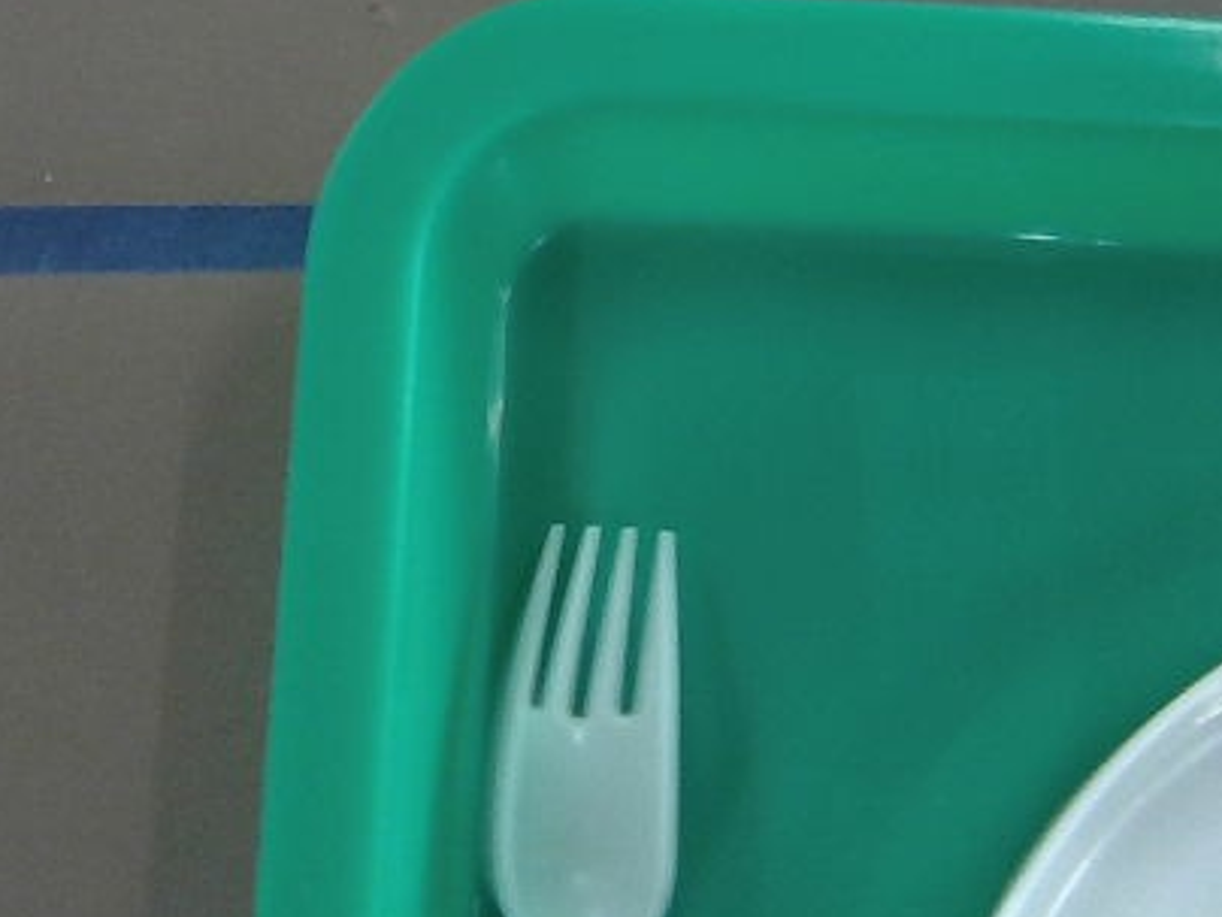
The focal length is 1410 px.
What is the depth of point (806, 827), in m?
0.190
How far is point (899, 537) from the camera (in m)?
0.197
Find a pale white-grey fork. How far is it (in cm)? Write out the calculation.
Position in the image: (582, 770)
Edges: (498, 751), (677, 755)
Size in pixels = √((677 - 498)² + (755 - 751)²) = 179 px
Real size ≈ 2.3 cm
Distance from the camera = focal length · real size / size in pixels = 1410 · 2.3 / 179 = 18.1 cm
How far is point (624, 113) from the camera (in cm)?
17.7
